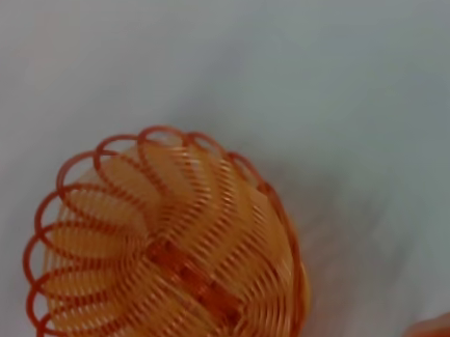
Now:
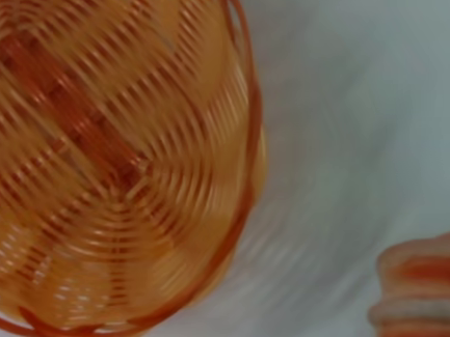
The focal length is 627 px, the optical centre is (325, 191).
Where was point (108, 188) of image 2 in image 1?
[222, 327]
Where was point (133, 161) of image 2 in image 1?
[235, 306]
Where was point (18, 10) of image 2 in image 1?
[156, 225]
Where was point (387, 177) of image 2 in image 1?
[407, 283]
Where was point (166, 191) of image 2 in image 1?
[258, 322]
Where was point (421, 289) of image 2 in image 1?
out of view
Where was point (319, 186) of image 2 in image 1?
[361, 299]
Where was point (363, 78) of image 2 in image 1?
[379, 217]
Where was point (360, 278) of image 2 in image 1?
out of view
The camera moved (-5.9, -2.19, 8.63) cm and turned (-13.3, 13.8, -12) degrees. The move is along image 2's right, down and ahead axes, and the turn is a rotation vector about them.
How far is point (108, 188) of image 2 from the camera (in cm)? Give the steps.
In image 1: (222, 327)
Lens distortion: small
Without the rotation = (222, 327) rotated by (13.3, -13.8, 12) degrees = (49, 142)
Parallax in x = 49 − 108 = -59 px
Pixels from centre = 49 − 325 = -276 px
Depth = (focal length × move right − pixels from centre × move ahead) / parallax = (627 × (-5.9) − (-276) × 8.63) / (-59) = (-3699.3 − (-2381.88)) / (-59) = -1317.42 / (-59) = 22.3 cm
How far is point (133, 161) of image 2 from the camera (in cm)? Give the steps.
In image 1: (235, 306)
Lens distortion: small
Without the rotation = (235, 306) rotated by (13.3, -13.8, 12) degrees = (66, 123)
Parallax in x = 66 − 133 = -67 px
Pixels from centre = 66 − 325 = -259 px
Depth = (focal length × move right − pixels from centre × move ahead) / parallax = (627 × (-5.9) − (-259) × 8.63) / (-67) = (-3699.3 − (-2235.17)) / (-67) = -1464.13 / (-67) = 21.9 cm
